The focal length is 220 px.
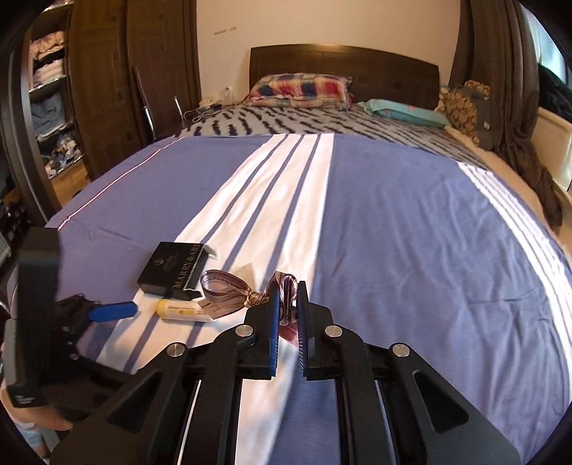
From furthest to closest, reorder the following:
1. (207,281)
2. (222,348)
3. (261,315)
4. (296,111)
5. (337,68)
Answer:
(337,68)
(296,111)
(207,281)
(261,315)
(222,348)

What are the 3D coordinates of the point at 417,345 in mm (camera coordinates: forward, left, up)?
(160, -123, -103)

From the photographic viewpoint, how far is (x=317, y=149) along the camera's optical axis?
55.5cm

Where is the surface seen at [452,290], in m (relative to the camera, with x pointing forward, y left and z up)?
(0.205, -0.202, -0.067)

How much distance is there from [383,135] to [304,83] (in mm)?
725

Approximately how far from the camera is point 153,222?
0.330 m

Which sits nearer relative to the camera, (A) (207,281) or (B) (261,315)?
(B) (261,315)

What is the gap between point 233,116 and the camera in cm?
105.9

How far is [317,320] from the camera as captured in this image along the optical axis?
8.5cm

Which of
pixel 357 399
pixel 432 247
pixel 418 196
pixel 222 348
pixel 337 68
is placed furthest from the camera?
pixel 337 68

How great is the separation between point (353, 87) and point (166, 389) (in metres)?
1.781

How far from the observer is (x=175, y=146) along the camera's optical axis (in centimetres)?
67.2

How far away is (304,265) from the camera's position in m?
0.250

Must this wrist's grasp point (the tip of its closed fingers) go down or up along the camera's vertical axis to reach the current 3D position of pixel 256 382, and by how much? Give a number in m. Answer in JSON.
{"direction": "down", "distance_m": 0.084}

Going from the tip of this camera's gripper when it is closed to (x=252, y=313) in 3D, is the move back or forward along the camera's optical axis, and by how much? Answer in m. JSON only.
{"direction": "back", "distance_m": 0.039}

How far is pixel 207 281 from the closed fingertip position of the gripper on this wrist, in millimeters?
66

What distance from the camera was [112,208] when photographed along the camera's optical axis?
1.246 ft

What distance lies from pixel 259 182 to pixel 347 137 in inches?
15.94

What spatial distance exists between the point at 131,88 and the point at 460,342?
1.856 m

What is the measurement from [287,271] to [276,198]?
16.1 centimetres

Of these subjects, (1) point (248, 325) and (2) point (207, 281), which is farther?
(2) point (207, 281)

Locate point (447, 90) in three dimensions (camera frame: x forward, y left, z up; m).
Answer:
(1.034, -1.208, 1.081)

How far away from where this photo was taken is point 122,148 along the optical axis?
3.655 feet

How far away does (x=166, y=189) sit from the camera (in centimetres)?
42.5

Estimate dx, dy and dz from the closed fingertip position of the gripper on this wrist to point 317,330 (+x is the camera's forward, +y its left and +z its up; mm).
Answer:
(-50, -11, 0)

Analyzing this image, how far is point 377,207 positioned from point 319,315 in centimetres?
29.4

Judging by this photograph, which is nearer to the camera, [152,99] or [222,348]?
[222,348]
